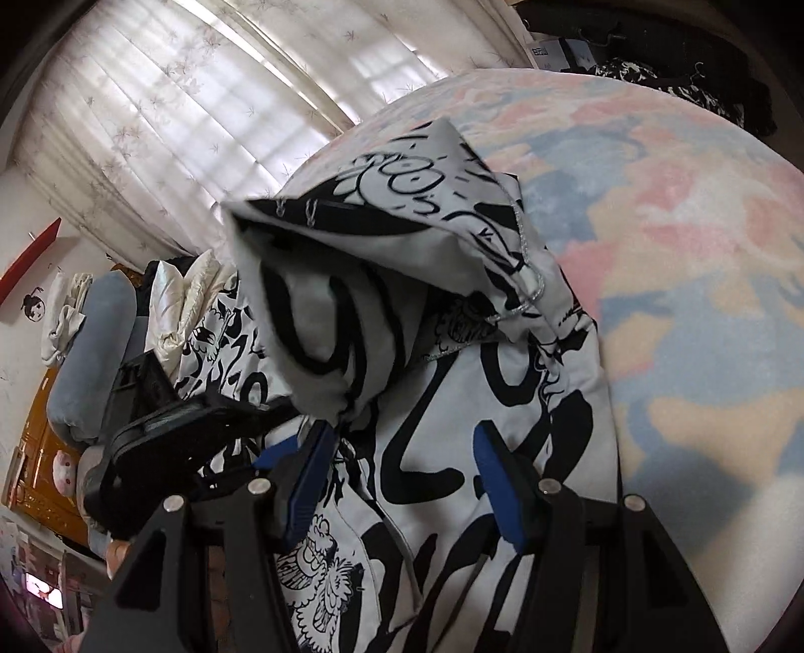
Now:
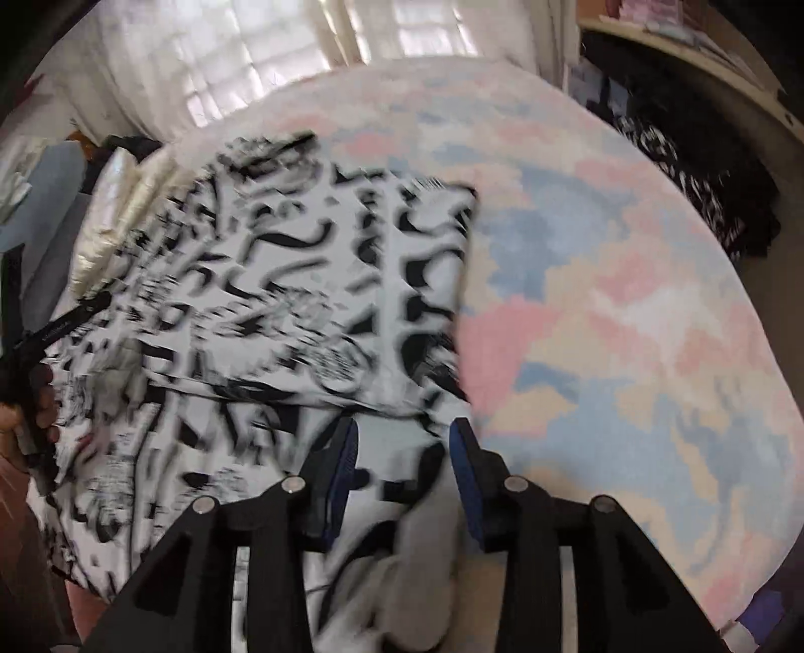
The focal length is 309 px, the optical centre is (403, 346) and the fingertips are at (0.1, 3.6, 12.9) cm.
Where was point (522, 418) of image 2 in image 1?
[622, 355]
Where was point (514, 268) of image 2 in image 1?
[557, 223]
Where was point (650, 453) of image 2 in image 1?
[770, 336]
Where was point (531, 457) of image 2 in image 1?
[650, 391]
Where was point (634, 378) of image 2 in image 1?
[718, 269]
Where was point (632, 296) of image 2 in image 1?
[676, 196]
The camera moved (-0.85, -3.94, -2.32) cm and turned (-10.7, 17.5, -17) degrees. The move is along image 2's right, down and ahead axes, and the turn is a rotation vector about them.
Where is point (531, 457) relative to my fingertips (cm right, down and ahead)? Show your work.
In image 1: (650, 391)
Lens distortion: too large to triangulate
Estimated depth ≈ 16.1 cm
Right of the camera ≈ 7.5 cm
Down from the camera ≈ 6.5 cm
From the fingertips = (right, down, depth) - fingertips = (7.5, 6.5, 16.1) - (0.1, 3.6, 12.9) = (7.4, 2.9, 3.2) cm
Between the fingers? no
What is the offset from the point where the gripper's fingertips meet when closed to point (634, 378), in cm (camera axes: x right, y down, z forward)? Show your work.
In image 1: (718, 269)
Lens distortion: noticeable, but triangulation still works here
Corrected for the turn = (718, 269) rotated by (10.7, -17.5, 17) degrees = (589, 297)
Disparity in y = 297 - 378 = -81 px
Pixels from centre = 297 - 346 = -49 px
Depth = (focal length × move down - pixels from centre × move ahead) / disparity = (309 × (-3.94) - (-49) × (-2.32)) / (-81) = (-1217.46 - 113.68) / (-81) = -1331.14 / (-81) = 16.4 cm
Right of the camera ≈ 15.6 cm
Down from the camera ≈ 2.2 cm
From the fingertips = (right, down, depth) - fingertips = (15.6, 2.2, 16.4) - (0.1, 3.6, 12.9) = (15.5, -1.4, 3.5) cm
Between the fingers? no
